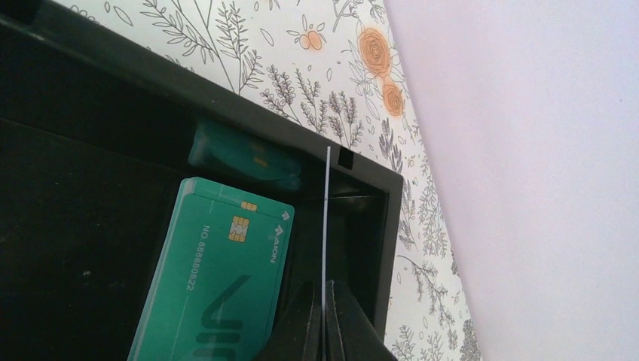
Looking through the camera, the surface at (199, 40) is about seventeen centimetres away.
Of the thin card located at (218, 271) and the surface at (420, 222), the one with the larger depth is the surface at (420, 222).
From where the picture was taken, the surface at (102, 244) is about thirteen centimetres away.
The surface at (291, 80) lies at roughly twenty centimetres from the camera.
